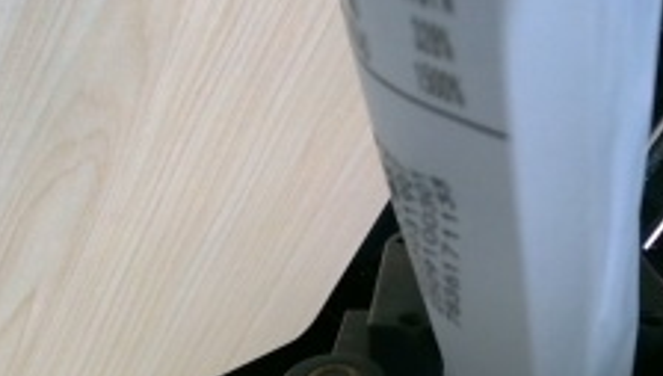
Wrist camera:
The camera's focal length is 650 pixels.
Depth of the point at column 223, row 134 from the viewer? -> 13.2 inches, roughly.
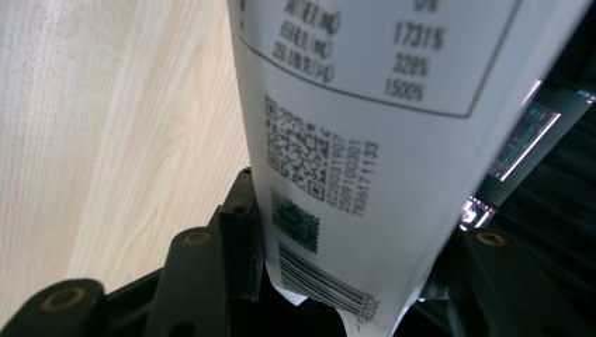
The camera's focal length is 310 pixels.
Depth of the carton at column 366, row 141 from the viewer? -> 2.1 inches, roughly.
